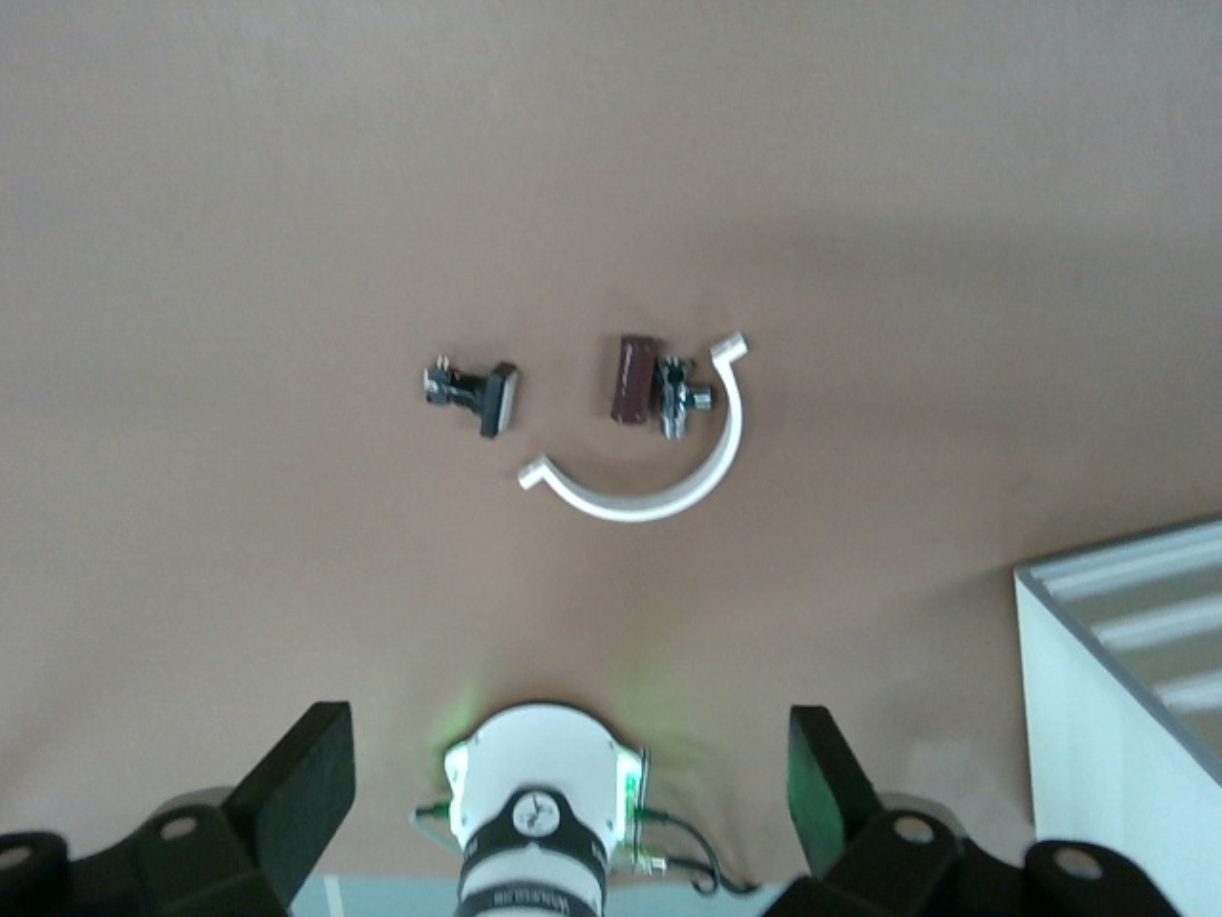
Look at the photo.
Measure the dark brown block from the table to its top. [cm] approximately 2.6 cm
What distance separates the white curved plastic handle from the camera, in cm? approximately 58.3 cm
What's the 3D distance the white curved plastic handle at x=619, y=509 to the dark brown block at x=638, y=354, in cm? approximately 12.8 cm
